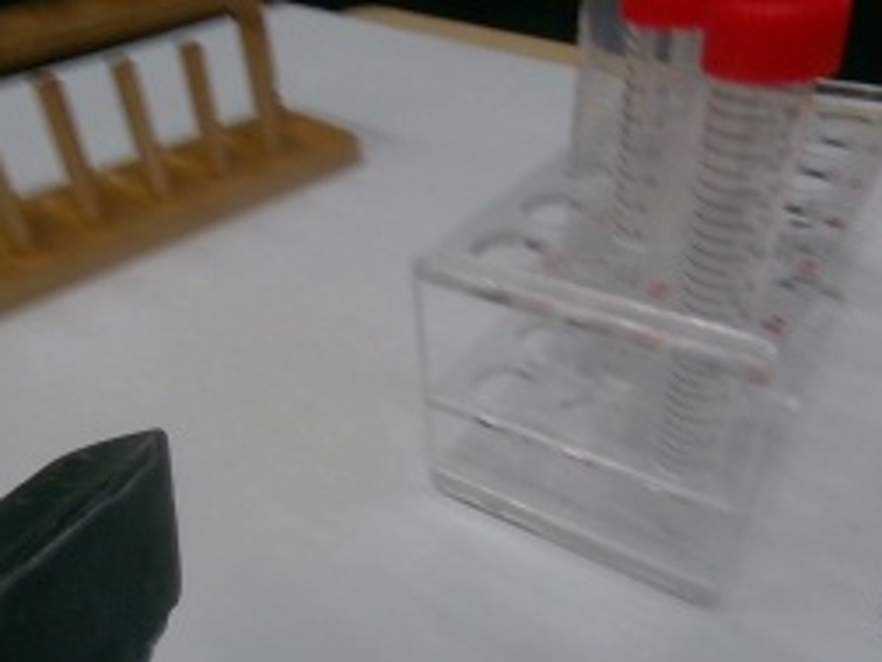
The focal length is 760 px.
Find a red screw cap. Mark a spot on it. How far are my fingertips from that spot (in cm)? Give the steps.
Where the fingertips would meet: at (513, 464), depth ~ 11.2 cm
Red screw cap: at (778, 40), depth ~ 11.3 cm
Forward = object depth - fingertip depth = 11.3 - 11.2 = 0.1 cm
Right of the fingertips ~ 4.0 cm
Down from the fingertips ~ -6.3 cm
Distance = sqrt(forward**2 + right**2 + down**2) = sqrt(0.1**2 + 4.0**2 + (-6.3)**2) = 7.5 cm
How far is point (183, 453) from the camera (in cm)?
23.1
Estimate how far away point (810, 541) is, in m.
0.196
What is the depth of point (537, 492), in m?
0.192
